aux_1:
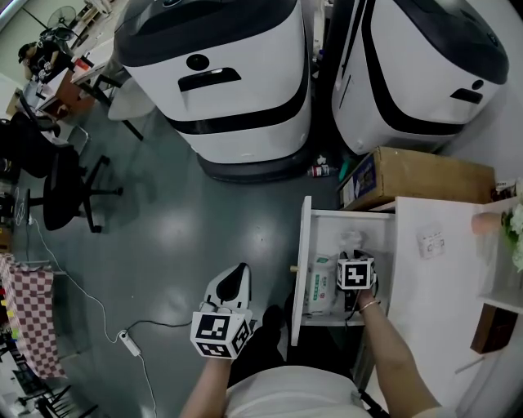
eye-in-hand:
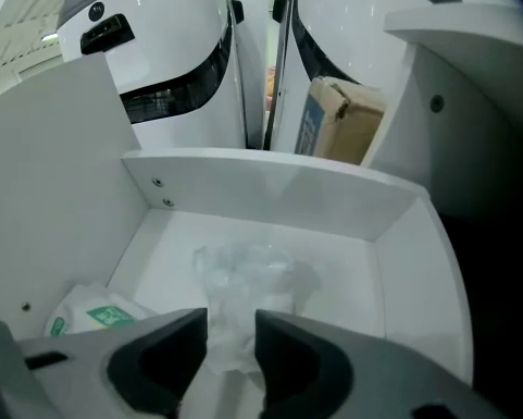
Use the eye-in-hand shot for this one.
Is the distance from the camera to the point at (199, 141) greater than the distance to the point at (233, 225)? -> yes
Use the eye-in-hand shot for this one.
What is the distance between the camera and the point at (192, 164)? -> Roughly 13.2 cm from the viewpoint.
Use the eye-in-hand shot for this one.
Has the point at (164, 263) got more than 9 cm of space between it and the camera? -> yes
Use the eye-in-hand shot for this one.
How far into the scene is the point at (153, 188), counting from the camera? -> 15.9 cm from the camera.
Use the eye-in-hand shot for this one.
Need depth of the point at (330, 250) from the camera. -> The point at (330, 250) sits about 15.6 cm away.
